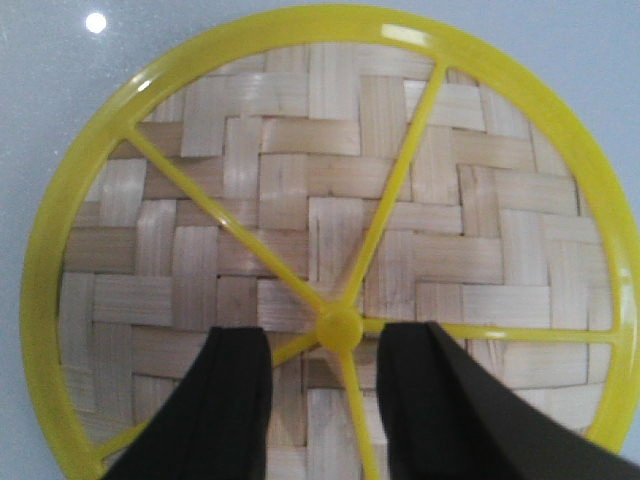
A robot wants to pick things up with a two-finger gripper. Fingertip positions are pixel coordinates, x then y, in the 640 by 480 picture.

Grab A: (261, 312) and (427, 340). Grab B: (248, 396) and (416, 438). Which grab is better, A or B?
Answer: A

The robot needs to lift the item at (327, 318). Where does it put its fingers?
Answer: [[293, 302], [393, 351]]

